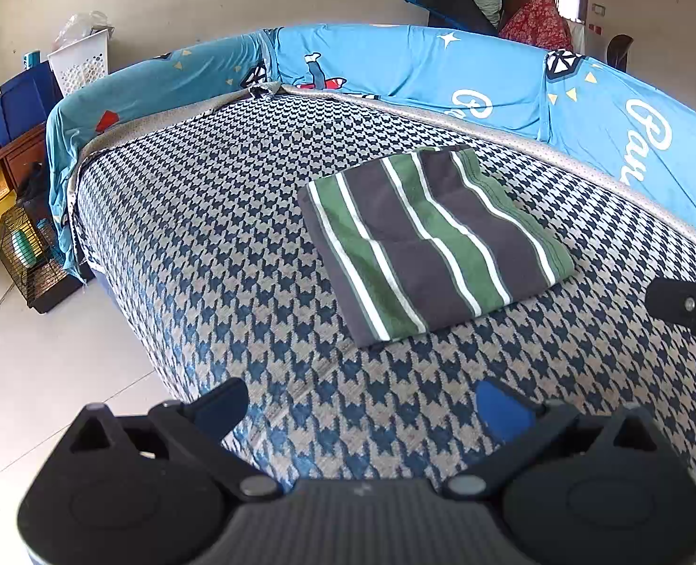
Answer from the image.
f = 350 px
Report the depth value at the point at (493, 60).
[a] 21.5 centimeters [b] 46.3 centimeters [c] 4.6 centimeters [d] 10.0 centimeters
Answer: [b]
